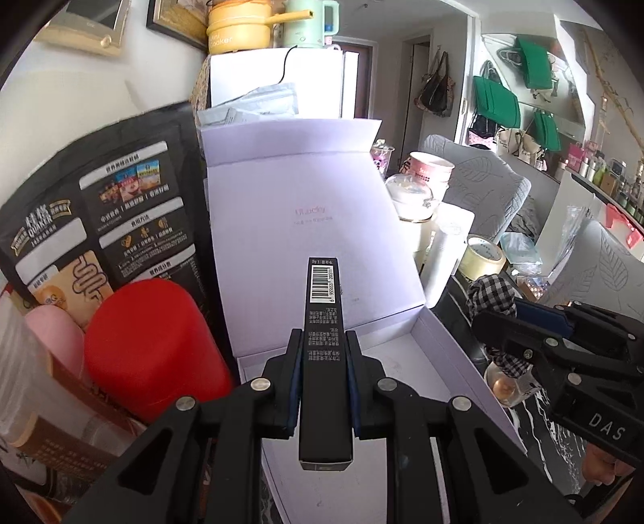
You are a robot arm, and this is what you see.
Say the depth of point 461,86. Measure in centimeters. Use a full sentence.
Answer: In camera coordinates, point 461,86 has a depth of 120.2 centimeters.
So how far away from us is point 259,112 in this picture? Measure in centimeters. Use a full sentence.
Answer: Point 259,112 sits 35.5 centimeters from the camera.
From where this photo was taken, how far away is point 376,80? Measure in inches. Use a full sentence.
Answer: The distance between the lens and point 376,80 is 99.9 inches.
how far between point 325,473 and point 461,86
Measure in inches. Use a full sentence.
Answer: As the crow flies, point 325,473 to point 461,86 is 83.5 inches.
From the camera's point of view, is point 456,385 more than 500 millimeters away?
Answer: No
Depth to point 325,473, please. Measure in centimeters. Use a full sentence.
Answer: The z-distance from the camera to point 325,473 is 17.5 centimeters.
